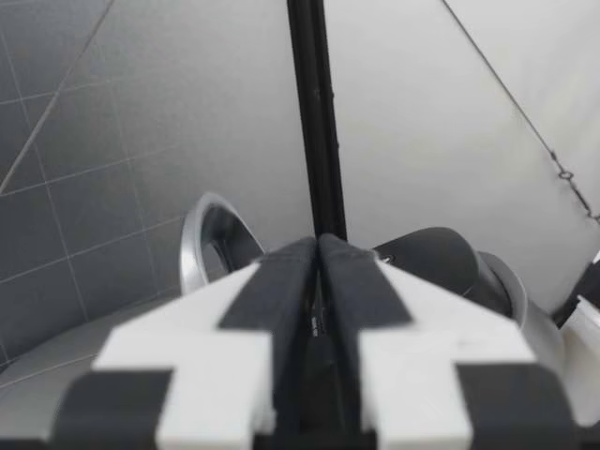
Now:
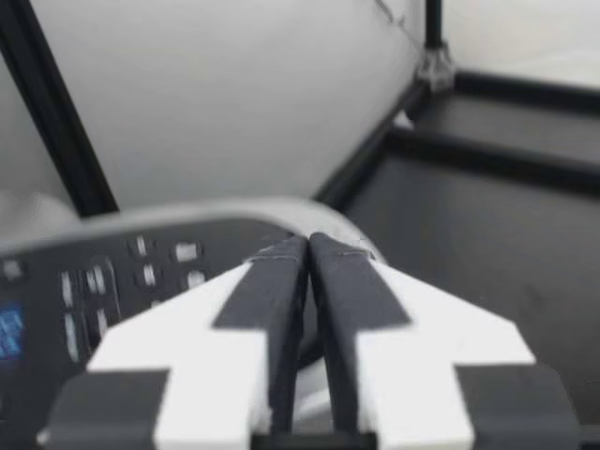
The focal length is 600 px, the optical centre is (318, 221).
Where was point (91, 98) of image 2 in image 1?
[355, 233]
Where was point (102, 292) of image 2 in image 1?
hidden
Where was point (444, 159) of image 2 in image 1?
out of view
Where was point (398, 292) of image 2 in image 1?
on the gripper
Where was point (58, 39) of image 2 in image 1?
[346, 189]
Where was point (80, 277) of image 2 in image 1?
hidden
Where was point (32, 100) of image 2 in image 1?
[320, 227]
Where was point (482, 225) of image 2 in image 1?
out of view
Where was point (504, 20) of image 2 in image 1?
out of view
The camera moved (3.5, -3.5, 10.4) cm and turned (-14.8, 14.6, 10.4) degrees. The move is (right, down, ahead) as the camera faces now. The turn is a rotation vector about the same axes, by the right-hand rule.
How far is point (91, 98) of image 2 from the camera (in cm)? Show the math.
In image 1: (355, 233)
Lens distortion: small
With the camera's turn undone = (355, 233) rotated by (14.8, -14.6, -10.4) degrees = (186, 81)
Parallax in x = 186 - 91 = 95 px
Pixels from centre = 186 - 318 = -132 px
Depth = (focal length * move right - pixels from centre * move ahead) / parallax = (600 * 3.5 - (-132) * 10.4) / 95 = (2100 - (-1372.8)) / 95 = 3472.8 / 95 = 36.6 cm
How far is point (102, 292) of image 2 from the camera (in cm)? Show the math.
In image 1: hidden, so can't triangulate
Depth: about 17.7 cm
